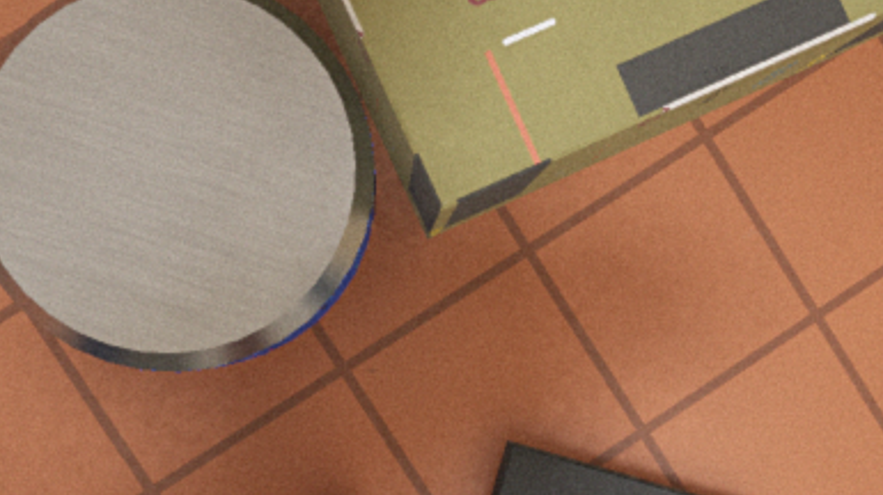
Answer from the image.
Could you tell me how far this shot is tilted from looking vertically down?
6 degrees.
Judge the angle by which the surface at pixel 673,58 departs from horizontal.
0 degrees.
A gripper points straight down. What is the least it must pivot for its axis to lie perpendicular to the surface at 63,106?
0 degrees.
